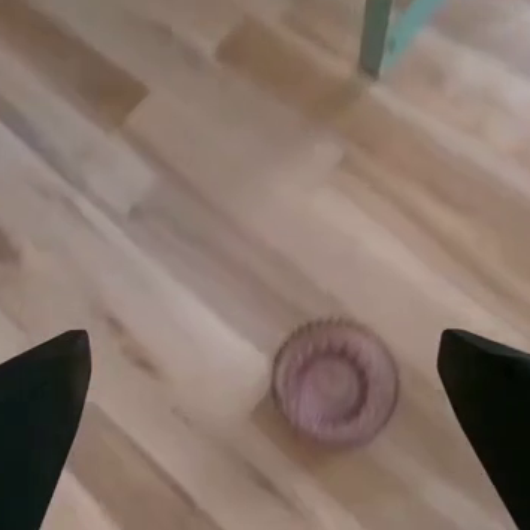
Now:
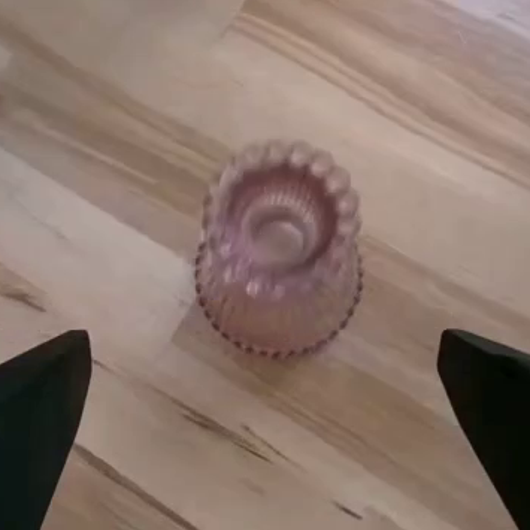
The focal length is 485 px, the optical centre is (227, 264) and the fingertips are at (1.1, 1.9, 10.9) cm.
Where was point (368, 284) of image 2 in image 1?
[402, 400]
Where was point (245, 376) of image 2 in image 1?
[299, 454]
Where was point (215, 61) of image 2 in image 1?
[311, 207]
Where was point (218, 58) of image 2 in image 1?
[315, 204]
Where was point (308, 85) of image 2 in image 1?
[380, 237]
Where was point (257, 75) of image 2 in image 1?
[342, 222]
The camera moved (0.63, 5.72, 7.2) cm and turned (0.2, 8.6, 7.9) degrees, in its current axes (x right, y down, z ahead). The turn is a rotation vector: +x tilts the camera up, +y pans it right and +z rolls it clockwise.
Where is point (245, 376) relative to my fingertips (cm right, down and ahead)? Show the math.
Same point in image 1: (299, 454)
Lens distortion: small
Without the rotation = (299, 454) rotated by (-0.2, -8.6, -7.9) degrees = (251, 447)
Disparity in y = 447 - 376 = 71 px
Pixels from centre = 447 - 264 = 183 px
Depth = (focal length * move down - pixels from centre * move ahead) / disparity = (485 * 5.72 - 183 * 7.2) / 71 = (2774.2 - 1317.6) / 71 = 1456.6 / 71 = 20.5 cm
Right of the camera = (x - centre x) * depth / focal length = (245 - 227) * 20.5 / 485 = 0.8 cm
Down from the camera = (y - centre y) * depth / focal length = (376 - 264) * 20.5 / 485 = 4.7 cm
From the fingertips = (right, down, depth) - fingertips = (0.8, 4.7, 20.5) - (1.1, 1.9, 10.9) = (-0.3, 2.8, 9.6) cm
Between the fingers? no
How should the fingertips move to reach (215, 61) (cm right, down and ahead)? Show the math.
Same point in image 1: (311, 207)
Lens distortion: small
Without the rotation = (311, 207) rotated by (-0.2, -8.6, -7.9) degrees = (229, 204)
Disparity in y = 204 - 61 = 143 px
Pixels from centre = 204 - 264 = -60 px
Depth = (focal length * move down - pixels from centre * move ahead) / disparity = (485 * 5.72 - (-60) * 7.2) / 143 = (2774.2 - (-432)) / 143 = 3206.2 / 143 = 22.4 cm
Right of the camera = (x - centre x) * depth / focal length = (215 - 227) * 22.4 / 485 = -0.6 cm
Down from the camera = (y - centre y) * depth / focal length = (61 - 264) * 22.4 / 485 = -9.4 cm
From the fingertips = (right, down, depth) - fingertips = (-0.6, -9.4, 22.4) - (1.1, 1.9, 10.9) = (-1.7, -11.3, 11.5) cm
Between the fingers? no
